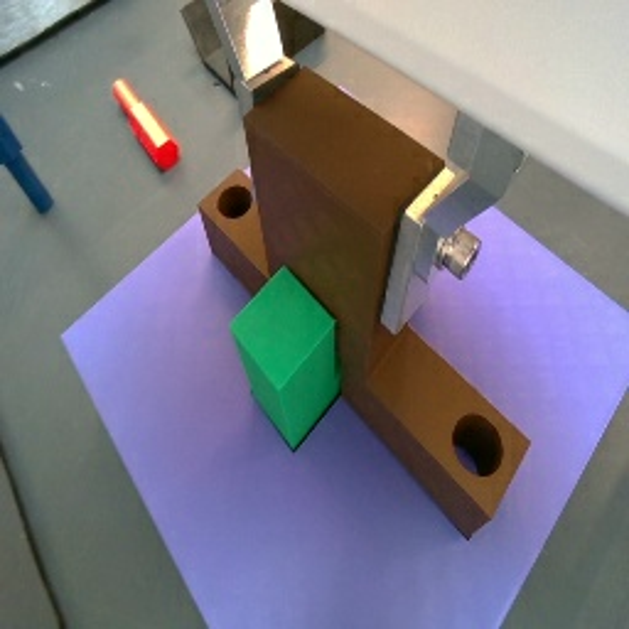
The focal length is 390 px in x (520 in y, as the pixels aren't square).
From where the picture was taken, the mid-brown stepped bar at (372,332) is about 15 centimeters away.
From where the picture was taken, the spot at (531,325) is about 20 centimeters away.
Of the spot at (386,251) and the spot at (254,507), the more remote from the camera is the spot at (254,507).
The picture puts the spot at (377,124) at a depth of 13 centimeters.
